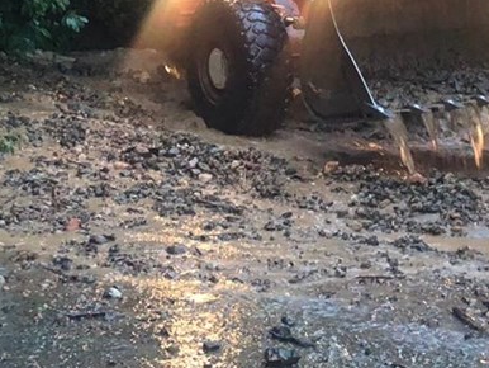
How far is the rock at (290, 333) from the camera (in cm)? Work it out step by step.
Edge pixels: (279, 320), (314, 348)
True size ≈ 17.8 cm
Apparent size = √((314 - 279)² + (348 - 320)²) = 45 px
Focal length ≈ 960 px
Distance from the camera = focal length × true size / apparent size = 960 × 17.8 / 45 = 379.7 cm
